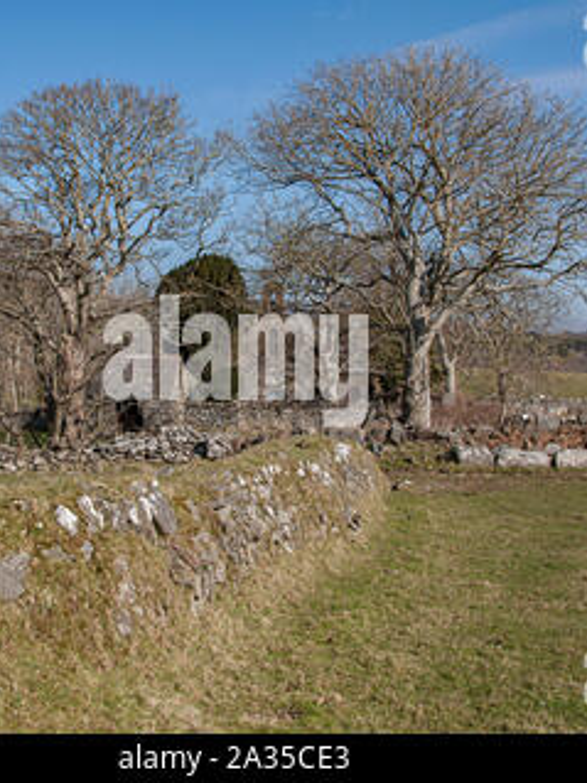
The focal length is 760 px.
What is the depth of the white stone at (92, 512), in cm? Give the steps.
Edge pixels: (82, 494), (102, 529)
Actual span: about 33.2 cm
Span in pixels = sqrt((102 - 82)^2 + (529 - 494)^2) = 40 px
Depth = focal length * actual span / span in pixels = 760 * 33.2 / 40 = 630.8 cm
